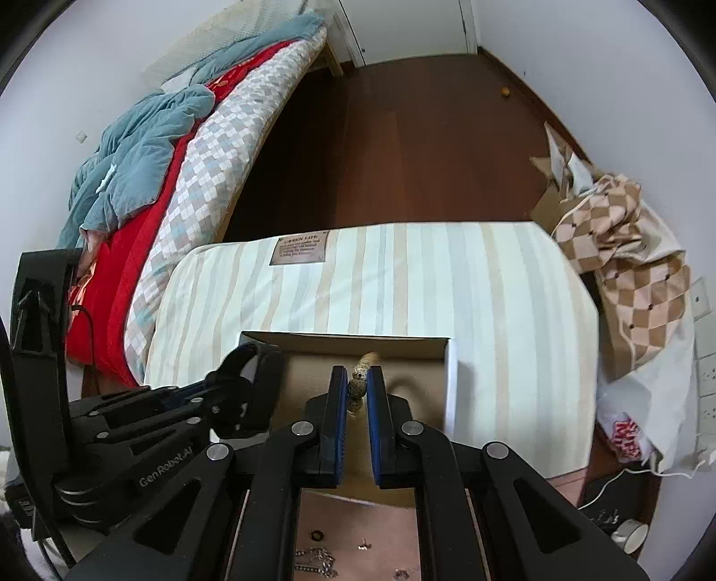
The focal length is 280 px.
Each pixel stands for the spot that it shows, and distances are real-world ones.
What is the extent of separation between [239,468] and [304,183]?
1154 millimetres

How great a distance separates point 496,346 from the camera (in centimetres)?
22.7

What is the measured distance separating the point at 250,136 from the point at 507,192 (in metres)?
0.813

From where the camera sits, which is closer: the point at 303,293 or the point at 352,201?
the point at 303,293

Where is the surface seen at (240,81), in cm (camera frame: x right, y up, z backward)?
(-45.4, 87.1, -74.1)

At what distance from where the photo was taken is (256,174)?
119.6 cm

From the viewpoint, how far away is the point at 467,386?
22.3cm

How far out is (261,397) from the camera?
17.5cm

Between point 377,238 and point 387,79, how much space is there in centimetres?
167.0

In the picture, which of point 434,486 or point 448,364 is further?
point 448,364

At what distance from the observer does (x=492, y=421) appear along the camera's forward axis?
8.06 inches

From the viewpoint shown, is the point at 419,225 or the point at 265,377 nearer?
the point at 265,377

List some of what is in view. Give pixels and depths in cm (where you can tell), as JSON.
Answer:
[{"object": "tan beaded bracelet", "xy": [358, 385]}, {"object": "box", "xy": [451, 385], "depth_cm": 16.4}, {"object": "checkered bag", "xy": [636, 268]}, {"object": "bed", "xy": [188, 179], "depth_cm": 49.0}]

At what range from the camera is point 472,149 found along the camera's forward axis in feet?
2.935

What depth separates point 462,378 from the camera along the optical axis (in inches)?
8.96

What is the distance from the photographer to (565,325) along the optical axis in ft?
0.676

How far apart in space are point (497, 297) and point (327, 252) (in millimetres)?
195

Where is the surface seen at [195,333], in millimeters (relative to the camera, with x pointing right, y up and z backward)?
(-226, -42, -339)
